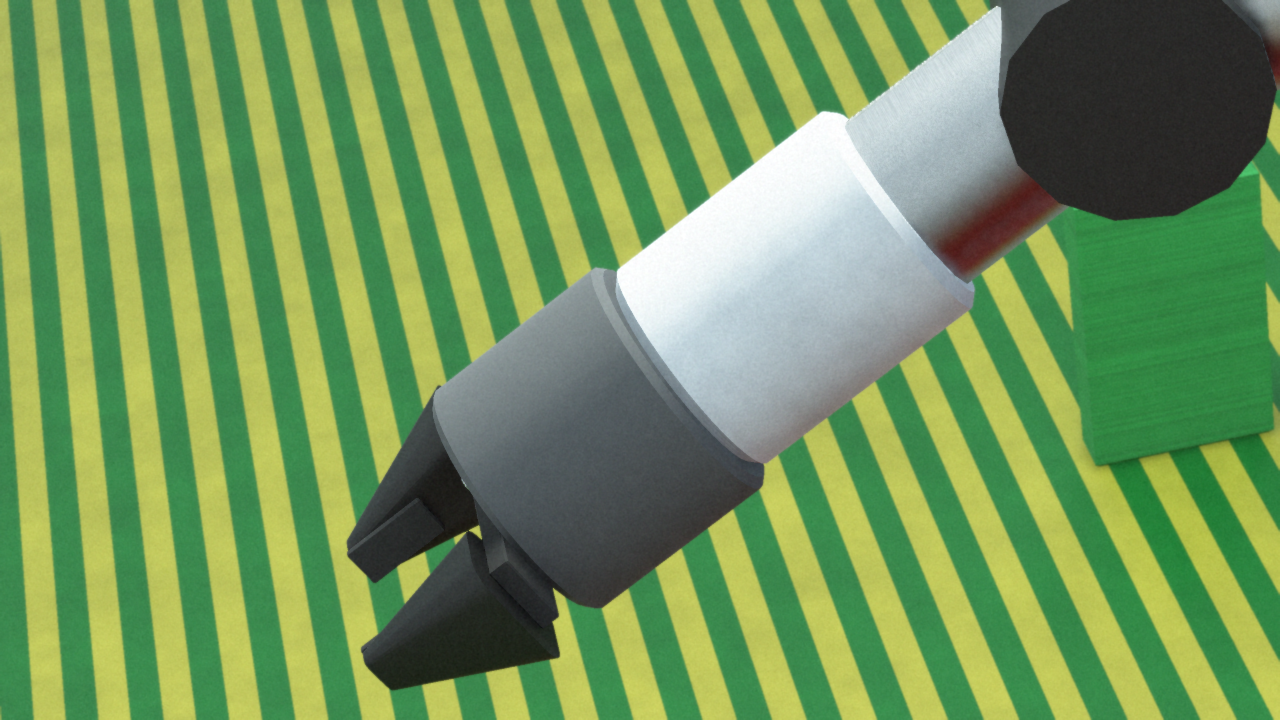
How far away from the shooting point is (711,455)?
1.020 metres

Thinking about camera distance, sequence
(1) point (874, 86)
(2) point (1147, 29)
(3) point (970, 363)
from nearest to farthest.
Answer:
1. (2) point (1147, 29)
2. (3) point (970, 363)
3. (1) point (874, 86)

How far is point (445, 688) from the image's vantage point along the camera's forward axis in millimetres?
2608

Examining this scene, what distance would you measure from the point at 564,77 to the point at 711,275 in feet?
7.535

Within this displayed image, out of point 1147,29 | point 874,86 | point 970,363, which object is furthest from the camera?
point 874,86

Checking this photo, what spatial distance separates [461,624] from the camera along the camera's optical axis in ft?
3.331

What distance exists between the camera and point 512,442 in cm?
102.2

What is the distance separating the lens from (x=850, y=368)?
3.352 feet

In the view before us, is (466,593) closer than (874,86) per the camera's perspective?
Yes

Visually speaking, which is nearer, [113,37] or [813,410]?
[813,410]

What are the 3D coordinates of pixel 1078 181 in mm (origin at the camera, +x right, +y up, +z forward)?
(108, 44, 1004)

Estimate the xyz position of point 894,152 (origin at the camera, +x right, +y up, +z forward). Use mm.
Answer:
(63, 51, 1012)

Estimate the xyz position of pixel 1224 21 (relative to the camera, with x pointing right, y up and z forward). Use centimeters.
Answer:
(14.0, 8.1, 97.9)

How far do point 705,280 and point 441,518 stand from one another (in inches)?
4.60

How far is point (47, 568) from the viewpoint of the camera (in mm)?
2787

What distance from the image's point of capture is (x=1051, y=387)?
2.817 metres

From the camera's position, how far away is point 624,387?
101.5cm

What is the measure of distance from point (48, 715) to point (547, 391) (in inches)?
65.83

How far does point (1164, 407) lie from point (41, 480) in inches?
31.23

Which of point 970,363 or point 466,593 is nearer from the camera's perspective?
point 466,593

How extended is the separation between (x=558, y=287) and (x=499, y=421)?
1.995 meters

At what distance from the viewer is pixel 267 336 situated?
9.887ft

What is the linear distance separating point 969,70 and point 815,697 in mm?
1565
